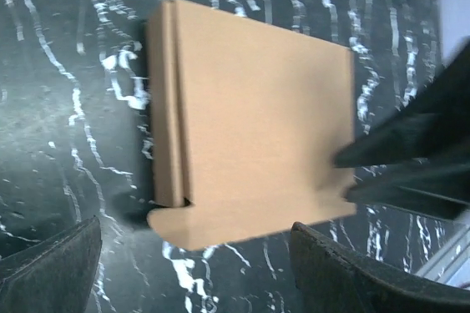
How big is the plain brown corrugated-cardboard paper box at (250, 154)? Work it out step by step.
Actual span: about 15.6 cm
Edges: (250, 20), (251, 237)
Span in pixels = sqrt((251 - 250)^2 + (237 - 20)^2) = 217 px
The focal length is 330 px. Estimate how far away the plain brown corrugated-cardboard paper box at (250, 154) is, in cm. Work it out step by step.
Distance from the camera = focal length * actual span / span in pixels = 330 * 15.6 / 217 = 23.7 cm
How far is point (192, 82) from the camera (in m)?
0.207
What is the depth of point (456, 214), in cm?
23.6
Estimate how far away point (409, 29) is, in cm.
44.0
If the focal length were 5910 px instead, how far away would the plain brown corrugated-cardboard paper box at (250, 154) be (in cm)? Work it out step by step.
Distance from the camera = focal length * actual span / span in pixels = 5910 * 15.6 / 217 = 424.9 cm
